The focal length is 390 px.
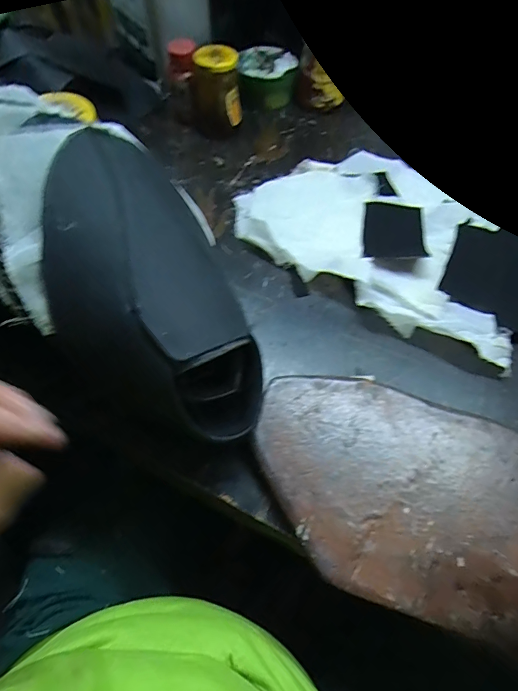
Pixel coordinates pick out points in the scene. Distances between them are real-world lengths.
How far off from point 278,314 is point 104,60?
0.42m

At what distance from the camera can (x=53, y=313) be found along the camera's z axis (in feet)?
0.95

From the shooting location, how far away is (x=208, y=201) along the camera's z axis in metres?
0.52

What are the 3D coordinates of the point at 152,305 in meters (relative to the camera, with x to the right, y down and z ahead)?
(-0.079, -0.030, 0.290)

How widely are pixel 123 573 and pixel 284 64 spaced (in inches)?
28.21

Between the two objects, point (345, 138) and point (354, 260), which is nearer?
point (354, 260)

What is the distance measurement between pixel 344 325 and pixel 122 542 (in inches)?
13.05

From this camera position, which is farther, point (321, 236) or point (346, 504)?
point (321, 236)

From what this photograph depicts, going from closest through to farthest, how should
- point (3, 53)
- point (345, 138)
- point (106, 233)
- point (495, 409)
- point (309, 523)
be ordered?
point (106, 233)
point (309, 523)
point (495, 409)
point (3, 53)
point (345, 138)

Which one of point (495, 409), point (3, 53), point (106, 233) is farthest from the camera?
point (3, 53)

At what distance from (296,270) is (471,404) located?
23.4 centimetres

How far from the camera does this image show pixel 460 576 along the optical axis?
295mm

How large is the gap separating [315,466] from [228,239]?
0.29 meters

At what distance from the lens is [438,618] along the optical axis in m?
0.28

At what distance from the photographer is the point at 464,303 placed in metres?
0.43

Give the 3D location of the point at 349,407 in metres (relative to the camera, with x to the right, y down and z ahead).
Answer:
(0.083, 0.057, 0.364)

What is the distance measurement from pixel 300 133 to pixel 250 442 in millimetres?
490

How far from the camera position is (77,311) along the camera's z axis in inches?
11.26

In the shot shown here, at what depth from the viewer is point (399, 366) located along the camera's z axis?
0.41 metres

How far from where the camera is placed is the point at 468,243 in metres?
0.47

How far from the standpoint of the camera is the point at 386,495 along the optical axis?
1.066ft

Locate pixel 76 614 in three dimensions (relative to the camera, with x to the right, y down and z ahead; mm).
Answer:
(-173, 254, 373)
